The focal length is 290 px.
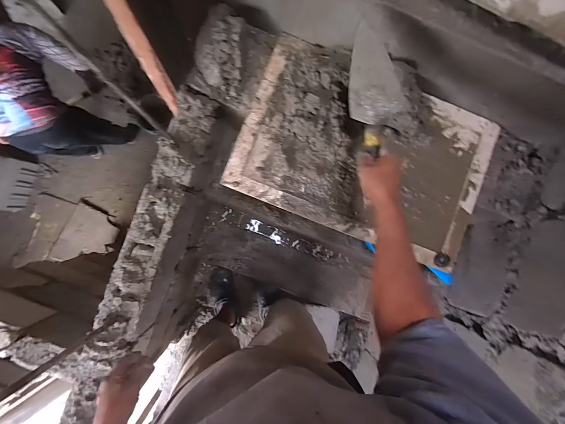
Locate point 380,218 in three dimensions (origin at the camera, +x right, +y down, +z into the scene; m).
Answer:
(0.164, 0.011, 0.480)

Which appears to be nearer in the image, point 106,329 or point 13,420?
point 106,329

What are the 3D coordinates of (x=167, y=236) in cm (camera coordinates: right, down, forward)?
(-28.7, 6.2, 71.0)

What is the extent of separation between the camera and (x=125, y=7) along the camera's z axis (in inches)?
17.91

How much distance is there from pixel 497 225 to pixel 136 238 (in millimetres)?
998

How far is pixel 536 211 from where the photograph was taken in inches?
29.05

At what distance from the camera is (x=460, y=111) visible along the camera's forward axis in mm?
745

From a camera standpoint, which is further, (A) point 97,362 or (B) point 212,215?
(B) point 212,215

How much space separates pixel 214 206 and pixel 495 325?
3.159 feet

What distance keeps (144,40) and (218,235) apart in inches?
29.16

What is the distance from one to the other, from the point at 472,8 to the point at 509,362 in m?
0.781

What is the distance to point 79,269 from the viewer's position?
183.6 centimetres

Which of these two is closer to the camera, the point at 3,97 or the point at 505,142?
the point at 505,142

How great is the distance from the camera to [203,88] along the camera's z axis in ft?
2.371

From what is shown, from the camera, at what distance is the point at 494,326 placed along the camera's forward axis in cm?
74.2

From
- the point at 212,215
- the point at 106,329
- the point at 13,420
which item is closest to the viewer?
the point at 106,329

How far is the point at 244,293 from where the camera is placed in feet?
4.268

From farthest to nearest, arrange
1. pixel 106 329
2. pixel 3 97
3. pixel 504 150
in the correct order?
pixel 3 97, pixel 504 150, pixel 106 329

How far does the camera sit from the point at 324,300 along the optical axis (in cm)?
119.9

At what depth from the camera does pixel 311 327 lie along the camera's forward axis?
0.801m

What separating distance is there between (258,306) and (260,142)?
33.16 inches

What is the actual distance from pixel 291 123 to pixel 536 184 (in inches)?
25.70

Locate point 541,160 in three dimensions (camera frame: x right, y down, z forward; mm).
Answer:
(656, -131, 724)
